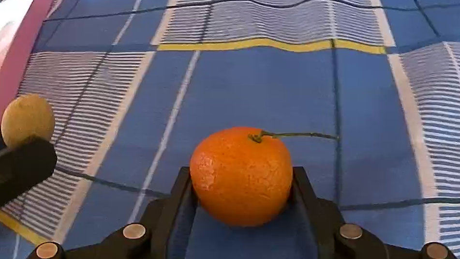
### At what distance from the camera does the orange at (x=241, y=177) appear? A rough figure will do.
~10 cm.

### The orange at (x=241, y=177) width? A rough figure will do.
~4 cm.

